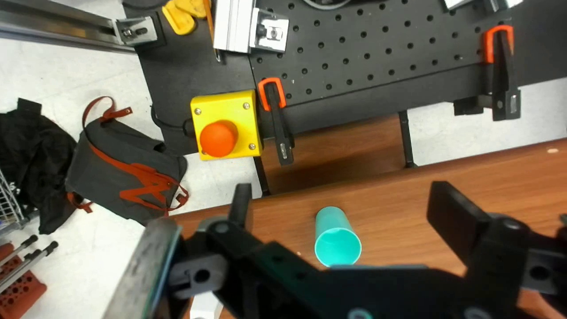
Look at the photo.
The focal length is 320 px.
1. Is the point at x=134, y=95 nearer than 20 in to the camera or not?
No
2. how far away is the point at x=65, y=181 from the camera in this shot
No need to be exact.
48 in
3. Of the two, the point at x=129, y=29 and the point at x=439, y=287, which one is farther back?
The point at x=129, y=29
4. What's farther from the viewpoint: the point at x=506, y=228 or the point at x=148, y=276?
The point at x=506, y=228
5. Find the distance between the point at x=129, y=29 and the point at x=65, y=181. No need to be exact.
41 in
6. how far is the point at x=439, y=287 from the point at x=506, y=228 in real life
No need to be exact.
2 in
7. does the point at x=324, y=287 exceed 7.3 in in distance from the camera
No
8. Give the 3D distance separating the point at x=148, y=276 and the point at x=324, y=287. No need to be exact.
2 in
